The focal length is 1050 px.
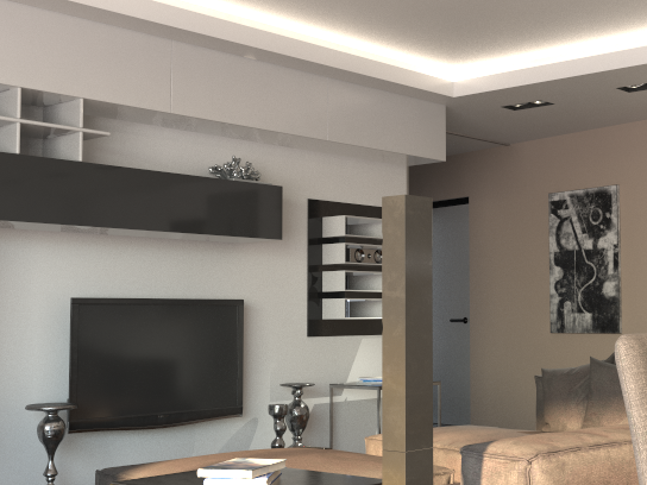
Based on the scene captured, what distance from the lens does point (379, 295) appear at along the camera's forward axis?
7390 mm

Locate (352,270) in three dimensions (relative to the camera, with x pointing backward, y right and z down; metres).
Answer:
(-7.22, 0.20, 0.19)

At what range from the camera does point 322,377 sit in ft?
23.0

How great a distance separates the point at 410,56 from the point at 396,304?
183 inches

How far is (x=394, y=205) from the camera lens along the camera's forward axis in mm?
2407

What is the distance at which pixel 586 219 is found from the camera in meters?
8.19

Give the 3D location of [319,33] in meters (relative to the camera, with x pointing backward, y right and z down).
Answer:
(-6.35, -0.02, -1.25)

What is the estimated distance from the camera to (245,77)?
6194 millimetres

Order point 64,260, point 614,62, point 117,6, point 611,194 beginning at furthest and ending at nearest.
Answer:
point 611,194
point 614,62
point 64,260
point 117,6

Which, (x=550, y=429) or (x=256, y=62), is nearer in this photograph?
(x=550, y=429)

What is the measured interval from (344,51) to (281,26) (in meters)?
0.54

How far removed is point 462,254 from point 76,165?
15.8 ft

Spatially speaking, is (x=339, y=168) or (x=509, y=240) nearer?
(x=339, y=168)

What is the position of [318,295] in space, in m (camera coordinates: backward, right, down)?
(-6.99, -0.03, 0.35)

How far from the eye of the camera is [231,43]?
5.91 m

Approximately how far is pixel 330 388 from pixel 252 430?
0.63 m

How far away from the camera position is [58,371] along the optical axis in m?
5.75

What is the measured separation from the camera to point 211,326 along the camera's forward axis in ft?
20.5

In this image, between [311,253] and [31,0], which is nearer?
[31,0]

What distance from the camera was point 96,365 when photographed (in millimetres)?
5747

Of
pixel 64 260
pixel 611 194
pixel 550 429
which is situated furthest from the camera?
pixel 611 194

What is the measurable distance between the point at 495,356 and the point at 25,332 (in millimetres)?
4569

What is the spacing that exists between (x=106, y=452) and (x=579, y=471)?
12.6 feet
